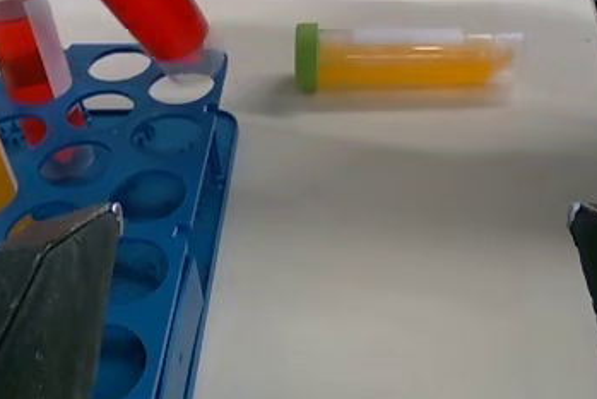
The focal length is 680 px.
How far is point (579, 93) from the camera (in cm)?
35.1
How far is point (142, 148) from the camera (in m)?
0.27
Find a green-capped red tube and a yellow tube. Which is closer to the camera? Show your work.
Green-capped red tube: at (2, 5), depth ≈ 25.6 cm
Yellow tube: at (402, 60), depth ≈ 34.4 cm
Depths: 25.6 < 34.4
Closer: green-capped red tube
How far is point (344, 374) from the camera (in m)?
0.23
